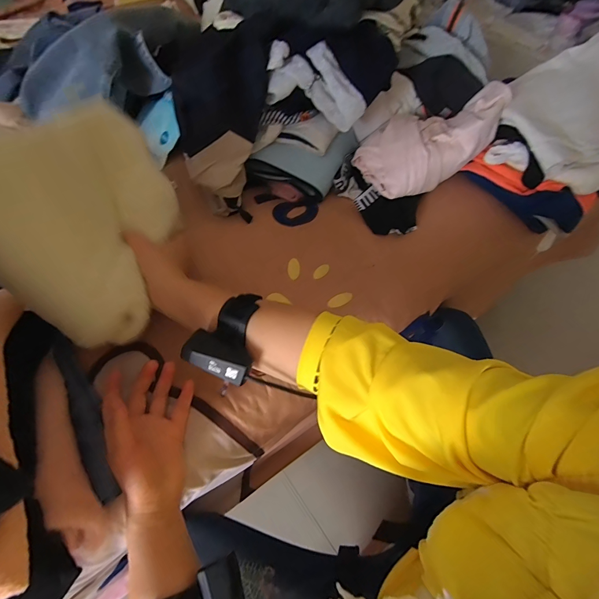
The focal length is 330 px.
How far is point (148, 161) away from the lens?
0.458 meters

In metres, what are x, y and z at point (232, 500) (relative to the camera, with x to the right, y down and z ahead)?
(-0.119, 0.359, 0.588)

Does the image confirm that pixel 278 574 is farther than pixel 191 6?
No

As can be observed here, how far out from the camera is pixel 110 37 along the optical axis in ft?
1.872

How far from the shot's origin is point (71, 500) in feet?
1.022

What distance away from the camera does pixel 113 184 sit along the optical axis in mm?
426

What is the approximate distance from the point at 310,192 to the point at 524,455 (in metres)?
0.487

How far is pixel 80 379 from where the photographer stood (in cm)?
40.8

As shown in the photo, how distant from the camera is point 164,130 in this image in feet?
2.120

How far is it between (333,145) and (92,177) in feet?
1.258

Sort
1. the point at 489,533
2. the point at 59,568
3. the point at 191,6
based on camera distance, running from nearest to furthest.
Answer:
the point at 489,533
the point at 59,568
the point at 191,6

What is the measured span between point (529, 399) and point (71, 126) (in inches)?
20.90

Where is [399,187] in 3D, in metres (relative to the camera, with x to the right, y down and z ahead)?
(0.160, -0.179, 0.524)

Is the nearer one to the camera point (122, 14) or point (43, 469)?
point (43, 469)

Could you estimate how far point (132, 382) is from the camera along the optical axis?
1.343 feet

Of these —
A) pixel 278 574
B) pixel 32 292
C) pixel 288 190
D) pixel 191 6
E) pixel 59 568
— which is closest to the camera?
pixel 59 568

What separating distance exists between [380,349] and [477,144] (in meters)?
0.424

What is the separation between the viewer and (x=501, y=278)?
77.7cm

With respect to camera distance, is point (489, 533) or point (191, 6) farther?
point (191, 6)

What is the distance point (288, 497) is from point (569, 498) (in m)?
0.714

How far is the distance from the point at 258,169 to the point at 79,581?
0.603m

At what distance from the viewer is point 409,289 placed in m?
0.515

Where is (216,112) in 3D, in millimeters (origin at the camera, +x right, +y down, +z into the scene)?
(-130, -294, 517)
